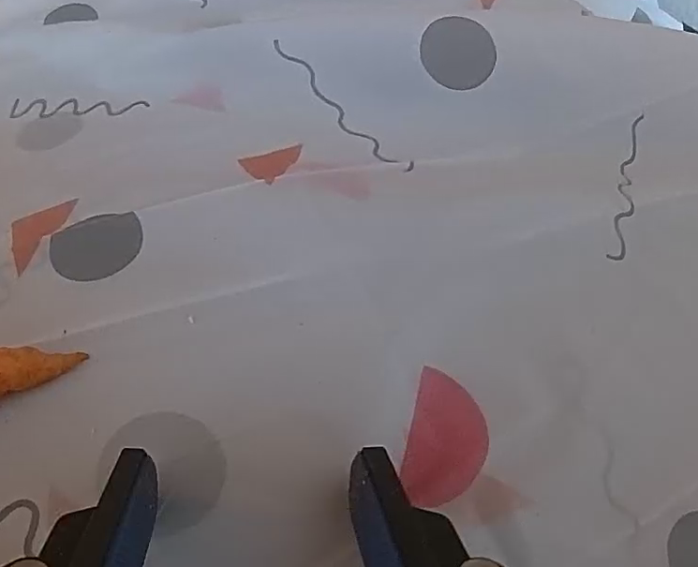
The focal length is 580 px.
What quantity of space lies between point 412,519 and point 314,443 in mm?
42

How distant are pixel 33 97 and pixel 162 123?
75mm

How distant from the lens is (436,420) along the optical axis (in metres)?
0.137

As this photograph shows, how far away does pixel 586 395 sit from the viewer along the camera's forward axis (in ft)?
0.476

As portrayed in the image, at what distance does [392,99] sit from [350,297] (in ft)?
0.341

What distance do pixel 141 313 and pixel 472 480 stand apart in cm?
9.7

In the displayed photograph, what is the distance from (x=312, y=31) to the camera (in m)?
0.222

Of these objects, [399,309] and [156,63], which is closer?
[399,309]

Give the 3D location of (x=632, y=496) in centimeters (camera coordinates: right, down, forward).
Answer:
(7.3, 5.1, 12.5)

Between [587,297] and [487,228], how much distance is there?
4.0 cm

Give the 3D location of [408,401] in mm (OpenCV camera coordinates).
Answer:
(15, 29, 140)

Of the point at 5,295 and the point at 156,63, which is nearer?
the point at 5,295

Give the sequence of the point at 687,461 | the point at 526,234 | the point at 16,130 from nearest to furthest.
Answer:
the point at 687,461 < the point at 526,234 < the point at 16,130

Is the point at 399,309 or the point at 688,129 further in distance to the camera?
the point at 688,129

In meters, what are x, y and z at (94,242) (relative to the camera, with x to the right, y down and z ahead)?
(-0.080, -0.014, 0.169)

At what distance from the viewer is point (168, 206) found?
18.2cm

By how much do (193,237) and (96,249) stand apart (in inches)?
1.21

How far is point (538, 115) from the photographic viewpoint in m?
0.222

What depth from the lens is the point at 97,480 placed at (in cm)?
11.7

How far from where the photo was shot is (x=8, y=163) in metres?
0.198

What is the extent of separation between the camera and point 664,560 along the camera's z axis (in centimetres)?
11.3

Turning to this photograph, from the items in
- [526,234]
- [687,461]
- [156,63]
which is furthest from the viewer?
[156,63]

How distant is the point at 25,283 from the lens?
0.155 m
